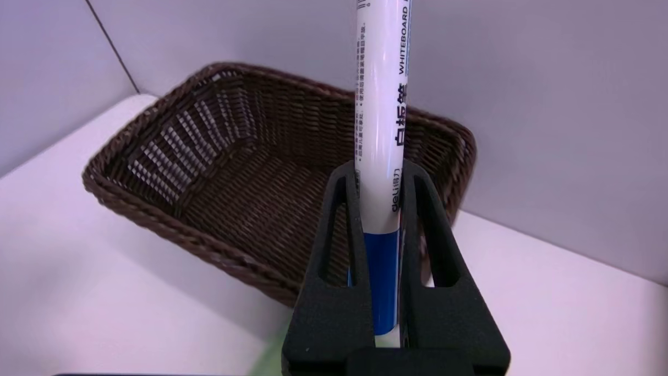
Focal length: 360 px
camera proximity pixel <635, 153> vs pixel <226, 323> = Pixel <635, 153>
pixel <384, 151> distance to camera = 104 mm
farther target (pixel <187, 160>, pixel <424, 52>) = Pixel <187, 160>
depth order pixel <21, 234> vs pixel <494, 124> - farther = Pixel <21, 234>
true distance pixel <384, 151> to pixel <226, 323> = 269 mm
